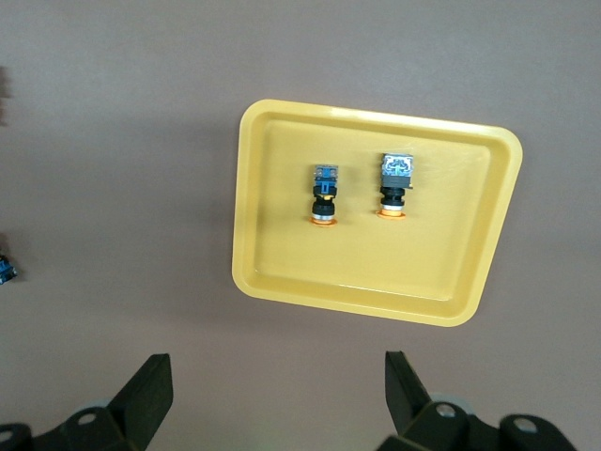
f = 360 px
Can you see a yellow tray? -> yep
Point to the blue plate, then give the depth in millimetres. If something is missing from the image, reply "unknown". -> unknown
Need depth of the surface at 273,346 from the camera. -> roughly 556 mm
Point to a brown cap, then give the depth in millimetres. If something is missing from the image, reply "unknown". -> unknown
